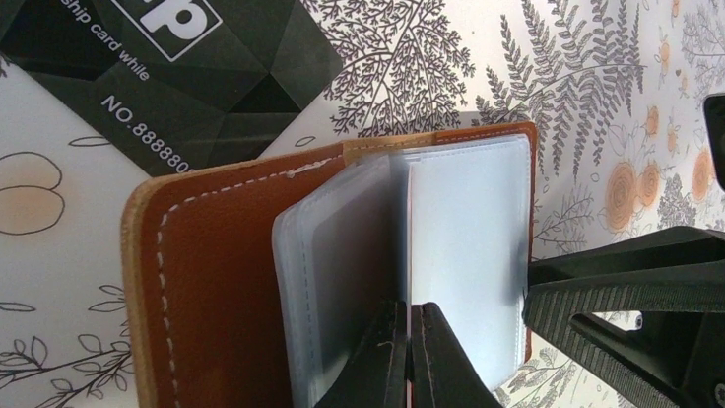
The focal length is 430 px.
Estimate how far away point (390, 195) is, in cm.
12.4
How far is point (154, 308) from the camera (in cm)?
8.0
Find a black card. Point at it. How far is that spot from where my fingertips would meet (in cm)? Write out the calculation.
Where the fingertips would meet: pixel (410, 324), depth ≈ 9.5 cm
Black card: pixel (165, 35), depth ≈ 8.8 cm
Ahead = object depth - fingertip depth = 8.8 - 9.5 = -0.7 cm
Right of the fingertips ≈ -5.1 cm
Down from the fingertips ≈ -6.2 cm
Distance = sqrt(ahead^2 + right^2 + down^2) = sqrt((-0.7)^2 + (-5.1)^2 + (-6.2)^2) = 8.1 cm
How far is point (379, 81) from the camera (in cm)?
12.5
